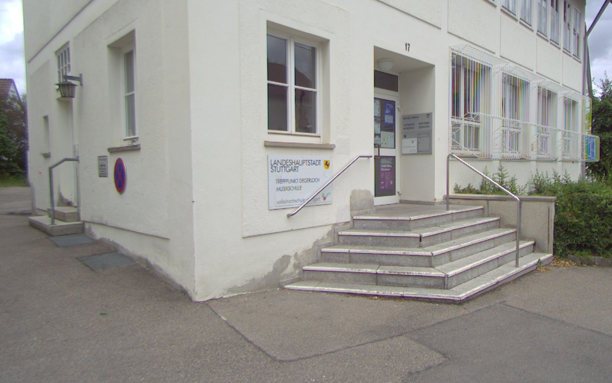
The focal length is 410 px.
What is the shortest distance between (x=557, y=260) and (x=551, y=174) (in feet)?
21.8

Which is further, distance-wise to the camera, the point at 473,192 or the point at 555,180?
the point at 555,180

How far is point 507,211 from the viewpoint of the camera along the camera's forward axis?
7.08 metres

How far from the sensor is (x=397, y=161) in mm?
8192

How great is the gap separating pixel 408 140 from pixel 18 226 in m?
7.59

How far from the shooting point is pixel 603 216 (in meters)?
6.73

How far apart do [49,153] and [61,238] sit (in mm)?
2813

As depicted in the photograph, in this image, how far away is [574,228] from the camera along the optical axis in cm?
679

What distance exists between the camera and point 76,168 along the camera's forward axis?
293 inches

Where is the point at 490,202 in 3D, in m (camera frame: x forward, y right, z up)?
(7.25, 3.41, -0.20)

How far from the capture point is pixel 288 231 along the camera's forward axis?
17.6 ft

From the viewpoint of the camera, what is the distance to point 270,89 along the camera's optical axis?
688 cm

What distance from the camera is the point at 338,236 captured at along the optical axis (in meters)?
5.90

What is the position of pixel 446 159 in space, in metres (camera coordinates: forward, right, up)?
(7.99, 2.84, 0.63)

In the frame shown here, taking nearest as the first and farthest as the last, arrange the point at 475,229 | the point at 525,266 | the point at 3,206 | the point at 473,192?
the point at 525,266 → the point at 475,229 → the point at 473,192 → the point at 3,206

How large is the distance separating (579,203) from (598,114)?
1468cm

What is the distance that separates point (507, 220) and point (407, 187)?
198 cm

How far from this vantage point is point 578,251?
22.1ft

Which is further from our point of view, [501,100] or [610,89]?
[610,89]

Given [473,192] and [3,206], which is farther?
[3,206]

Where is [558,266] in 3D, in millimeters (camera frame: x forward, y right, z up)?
(6270, 4078, -1168)

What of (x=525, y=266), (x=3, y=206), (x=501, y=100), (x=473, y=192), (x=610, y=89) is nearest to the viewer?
(x=525, y=266)

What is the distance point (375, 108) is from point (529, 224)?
11.4 ft
